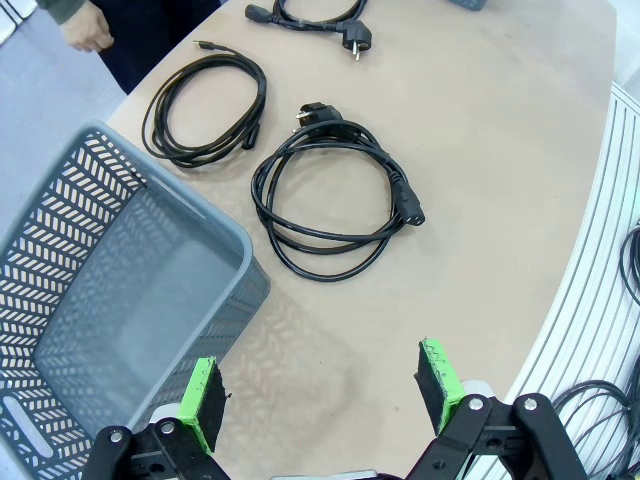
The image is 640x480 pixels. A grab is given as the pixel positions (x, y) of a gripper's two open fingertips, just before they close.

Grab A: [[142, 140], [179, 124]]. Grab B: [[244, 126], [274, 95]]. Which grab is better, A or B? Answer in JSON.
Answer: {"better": "A", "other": "finger_hits_object"}

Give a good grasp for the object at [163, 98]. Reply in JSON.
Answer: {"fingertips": [[241, 110], [273, 117]]}

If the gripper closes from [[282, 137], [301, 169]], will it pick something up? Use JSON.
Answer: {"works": true}

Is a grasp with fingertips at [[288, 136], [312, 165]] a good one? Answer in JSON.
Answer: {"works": true}

